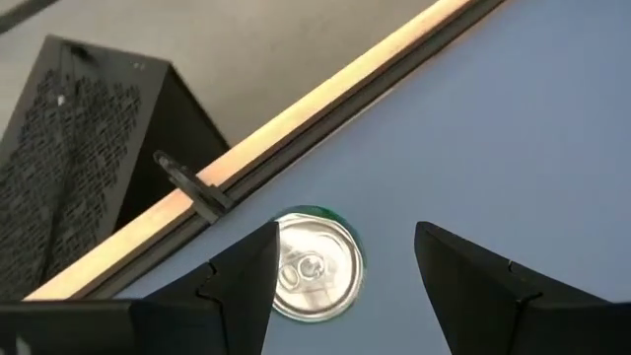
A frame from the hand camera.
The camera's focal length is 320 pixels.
**Question:** How far does the hand need to go straight ahead to be even with the green can located at (311,266)?
Options: 10 mm | 79 mm | 20 mm | 40 mm
**Answer:** 40 mm

**Question:** To point the jaws dead-on at the green can located at (311,266), how much should they move horizontally and vertically in the end effector's frame?
Options: left by 14 mm and up by 40 mm | left by 14 mm and down by 40 mm
**Answer:** left by 14 mm and down by 40 mm

